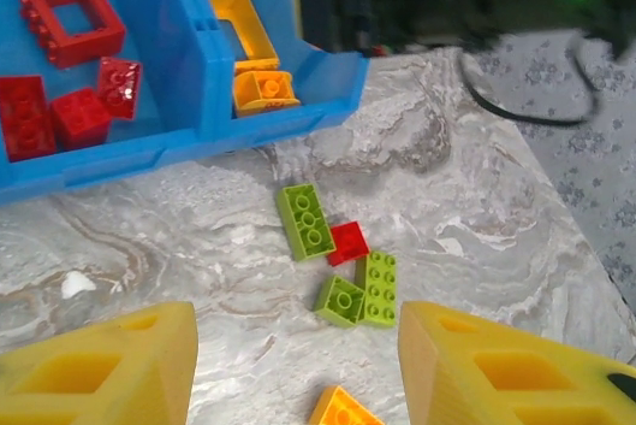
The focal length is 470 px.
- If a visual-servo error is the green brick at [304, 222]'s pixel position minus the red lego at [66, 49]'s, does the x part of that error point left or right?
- right
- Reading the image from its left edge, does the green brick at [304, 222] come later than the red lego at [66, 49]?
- yes
